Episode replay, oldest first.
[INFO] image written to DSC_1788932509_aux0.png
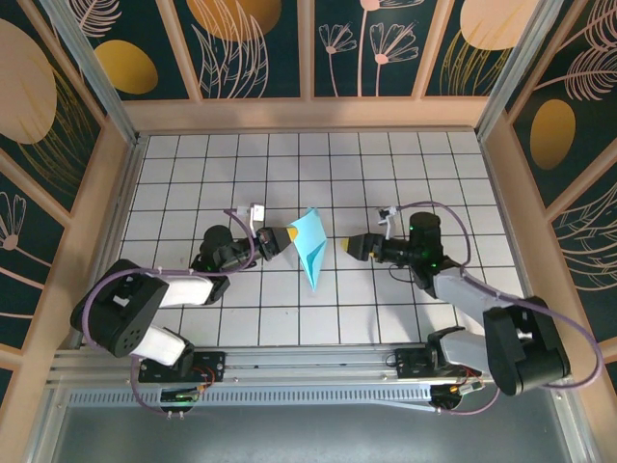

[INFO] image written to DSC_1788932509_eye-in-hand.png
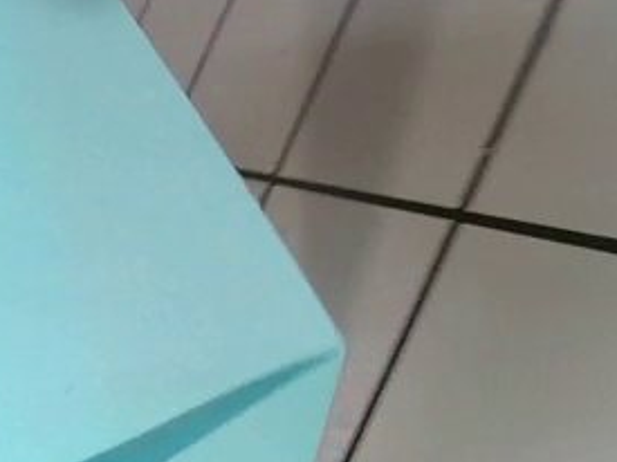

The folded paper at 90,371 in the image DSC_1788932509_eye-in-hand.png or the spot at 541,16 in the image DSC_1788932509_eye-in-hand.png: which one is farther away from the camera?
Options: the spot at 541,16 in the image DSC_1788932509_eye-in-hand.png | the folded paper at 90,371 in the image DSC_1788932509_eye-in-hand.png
the spot at 541,16 in the image DSC_1788932509_eye-in-hand.png
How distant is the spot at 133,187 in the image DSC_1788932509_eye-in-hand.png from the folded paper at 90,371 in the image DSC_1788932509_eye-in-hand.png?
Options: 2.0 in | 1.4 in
1.4 in
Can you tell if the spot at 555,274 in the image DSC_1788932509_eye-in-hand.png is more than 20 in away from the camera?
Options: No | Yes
No
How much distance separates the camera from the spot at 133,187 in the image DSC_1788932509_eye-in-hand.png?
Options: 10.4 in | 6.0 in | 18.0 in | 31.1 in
6.0 in
